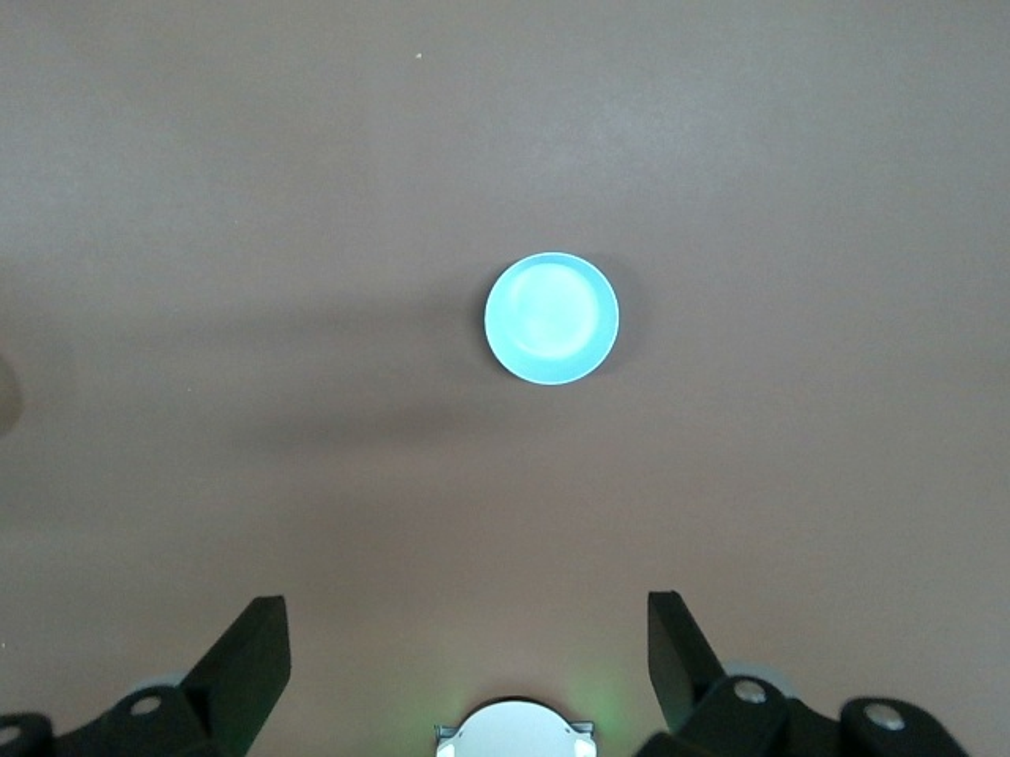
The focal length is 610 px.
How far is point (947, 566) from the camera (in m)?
0.647
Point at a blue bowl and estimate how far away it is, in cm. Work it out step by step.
Position in the image: (553, 306)
Endpoints: (485, 318), (617, 318)
Apparent size = 617 - 485 = 132 px
Physical size: about 12.2 cm
Depth = focal length * physical size / apparent size = 610 * 12.2 / 132 = 56.4 cm
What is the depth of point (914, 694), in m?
0.694
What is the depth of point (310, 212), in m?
0.566
